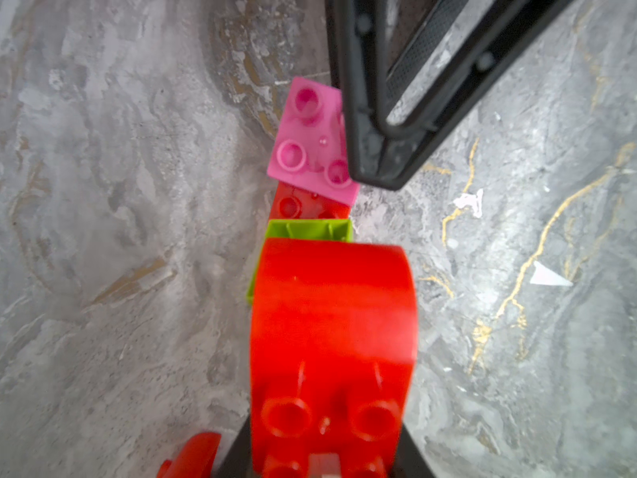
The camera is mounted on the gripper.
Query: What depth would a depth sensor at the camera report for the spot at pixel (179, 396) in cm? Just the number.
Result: 14.3
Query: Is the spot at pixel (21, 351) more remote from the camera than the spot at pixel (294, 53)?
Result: Yes
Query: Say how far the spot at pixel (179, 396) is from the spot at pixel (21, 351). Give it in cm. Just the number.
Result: 9.3
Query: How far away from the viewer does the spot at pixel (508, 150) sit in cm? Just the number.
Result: 11.8
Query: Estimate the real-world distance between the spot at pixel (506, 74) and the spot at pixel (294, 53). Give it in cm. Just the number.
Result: 9.3
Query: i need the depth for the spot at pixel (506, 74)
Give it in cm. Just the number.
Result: 11.6
